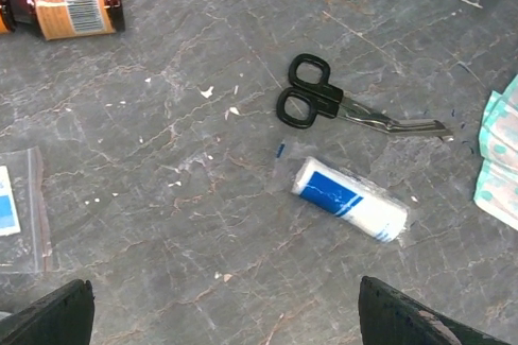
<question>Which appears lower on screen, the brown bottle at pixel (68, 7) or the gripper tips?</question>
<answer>the gripper tips</answer>
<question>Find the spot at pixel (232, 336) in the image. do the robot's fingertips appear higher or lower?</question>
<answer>higher</answer>
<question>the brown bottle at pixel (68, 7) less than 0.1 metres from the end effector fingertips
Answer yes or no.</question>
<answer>no</answer>
